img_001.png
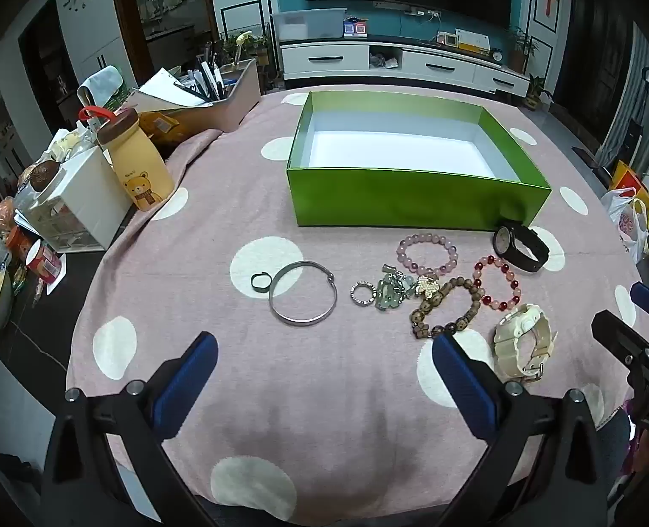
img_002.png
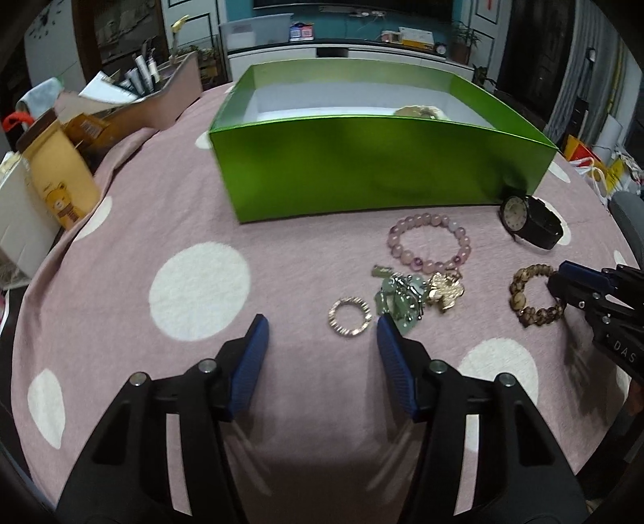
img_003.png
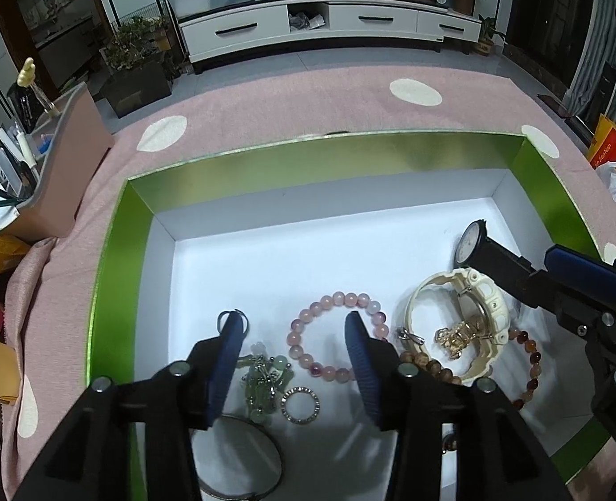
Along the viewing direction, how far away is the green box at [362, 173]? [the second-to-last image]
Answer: 5.7 inches.
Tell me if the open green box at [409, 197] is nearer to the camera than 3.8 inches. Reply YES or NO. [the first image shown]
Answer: NO.
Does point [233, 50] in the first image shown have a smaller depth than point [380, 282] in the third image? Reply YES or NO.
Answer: NO.
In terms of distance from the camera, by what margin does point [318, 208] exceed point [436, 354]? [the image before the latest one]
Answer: 2.0 inches.
